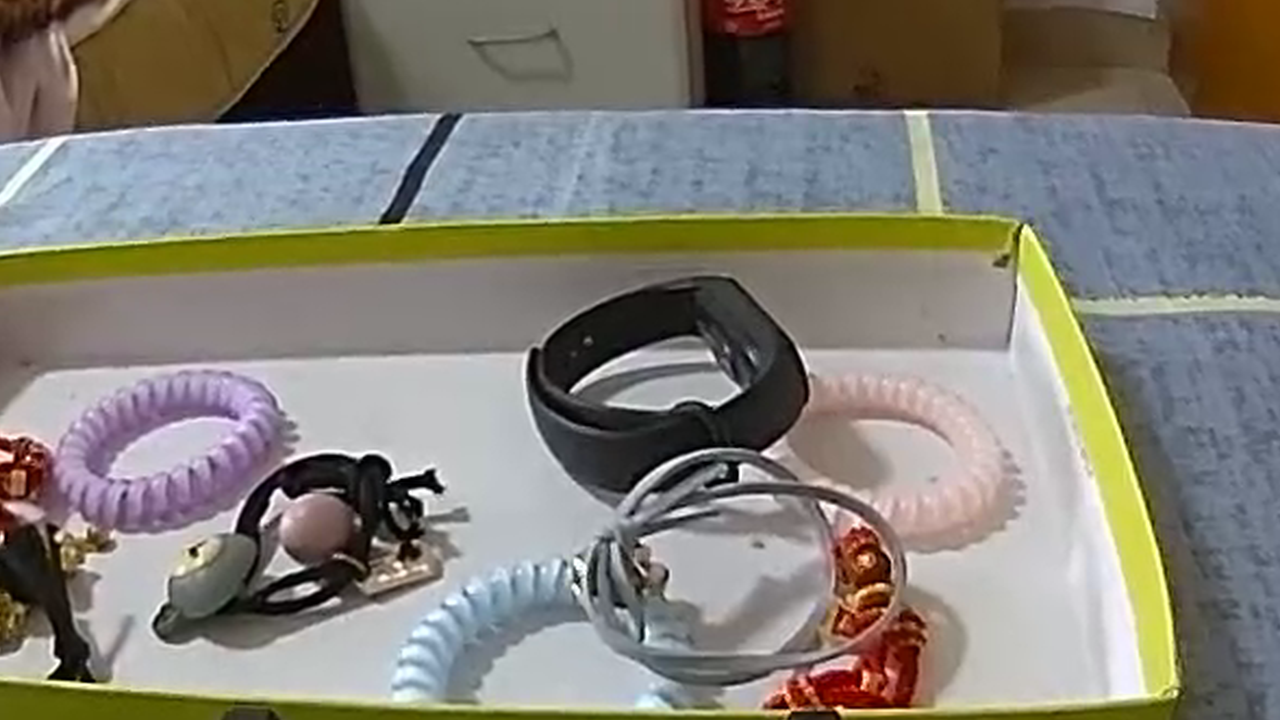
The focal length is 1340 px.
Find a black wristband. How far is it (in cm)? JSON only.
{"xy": [596, 440], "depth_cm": 26.1}
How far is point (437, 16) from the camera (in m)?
1.41
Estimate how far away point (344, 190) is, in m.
0.41
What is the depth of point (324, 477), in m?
0.27
